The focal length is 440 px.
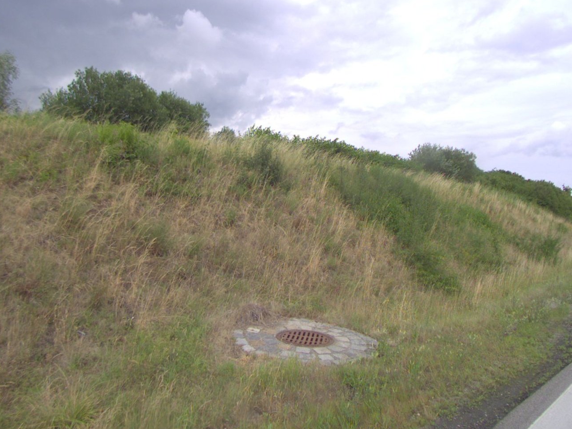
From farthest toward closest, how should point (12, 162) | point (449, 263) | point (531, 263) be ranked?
1. point (531, 263)
2. point (449, 263)
3. point (12, 162)

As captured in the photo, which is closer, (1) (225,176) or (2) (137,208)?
(2) (137,208)

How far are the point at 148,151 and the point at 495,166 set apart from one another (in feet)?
229

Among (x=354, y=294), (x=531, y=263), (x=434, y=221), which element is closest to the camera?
(x=354, y=294)

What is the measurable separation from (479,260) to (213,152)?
9471 mm

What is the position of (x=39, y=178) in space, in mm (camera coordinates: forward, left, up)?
(7446, 4326, 607)

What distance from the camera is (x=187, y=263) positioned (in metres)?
7.03

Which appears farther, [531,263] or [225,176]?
[531,263]

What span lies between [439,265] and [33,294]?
10.7 meters

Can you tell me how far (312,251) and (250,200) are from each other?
6.66 feet

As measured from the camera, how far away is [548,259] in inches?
803

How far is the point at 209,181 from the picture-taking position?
10305 mm

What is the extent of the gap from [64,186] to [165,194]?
195cm

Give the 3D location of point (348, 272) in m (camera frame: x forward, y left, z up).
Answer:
(9.94, -1.38, -1.25)

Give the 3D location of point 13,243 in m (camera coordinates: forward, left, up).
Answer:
(5.91, 3.83, -0.39)

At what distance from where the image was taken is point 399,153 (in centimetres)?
3962

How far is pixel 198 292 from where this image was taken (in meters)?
6.62

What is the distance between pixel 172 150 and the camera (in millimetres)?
10801

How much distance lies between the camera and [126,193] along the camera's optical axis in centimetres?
809

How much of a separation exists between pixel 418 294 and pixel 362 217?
11.9 feet

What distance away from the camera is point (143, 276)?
21.3 ft

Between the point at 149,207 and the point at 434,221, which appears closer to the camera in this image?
the point at 149,207

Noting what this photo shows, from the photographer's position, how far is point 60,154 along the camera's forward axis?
27.8 ft
